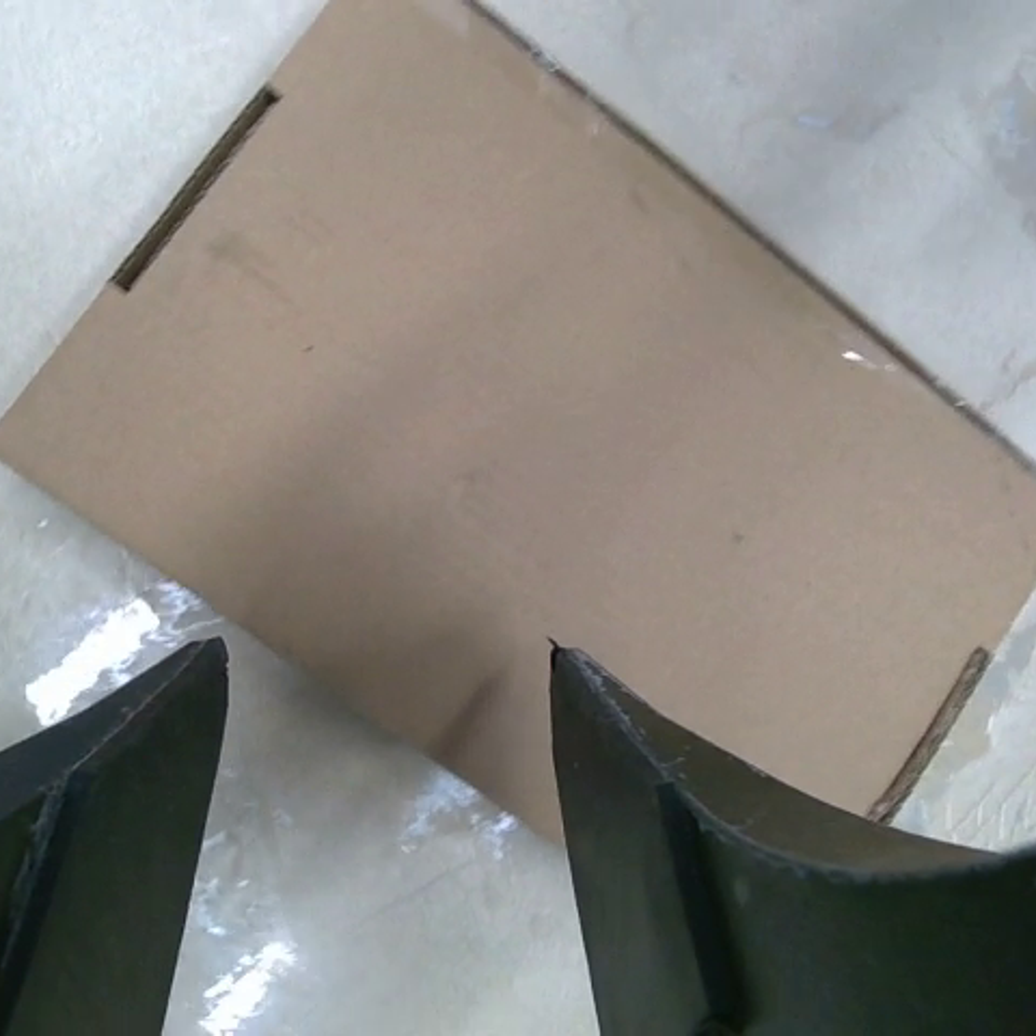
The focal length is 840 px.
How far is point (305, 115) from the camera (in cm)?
16.6
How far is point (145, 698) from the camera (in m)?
0.11
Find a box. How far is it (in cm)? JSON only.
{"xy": [445, 383], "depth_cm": 17.0}
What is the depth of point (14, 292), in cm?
19.0
